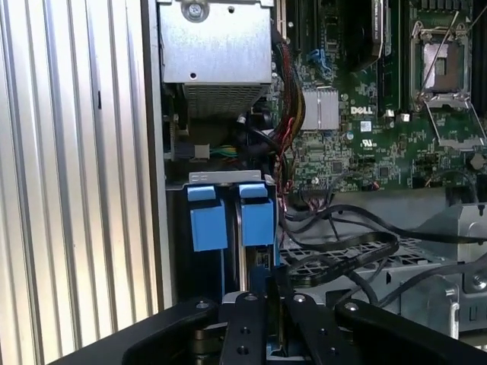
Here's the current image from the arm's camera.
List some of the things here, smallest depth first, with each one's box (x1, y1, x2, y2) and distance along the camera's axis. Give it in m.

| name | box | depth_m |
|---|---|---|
| silver metal power supply | [158, 0, 273, 118] | 0.168 |
| black cable | [379, 254, 487, 308] | 0.239 |
| multicolored wire bundle | [210, 144, 237, 158] | 0.255 |
| multicolored wire bundle | [270, 39, 306, 196] | 0.259 |
| black cable | [279, 208, 378, 305] | 0.264 |
| black cable | [302, 255, 379, 306] | 0.266 |
| black cable | [335, 258, 388, 305] | 0.268 |
| corrugated metal panel | [0, 0, 157, 365] | 0.314 |
| black cable | [285, 210, 316, 222] | 0.333 |
| black cable | [325, 171, 368, 207] | 0.335 |
| green motherboard | [288, 0, 485, 192] | 0.345 |
| cpu socket | [409, 21, 487, 150] | 0.349 |

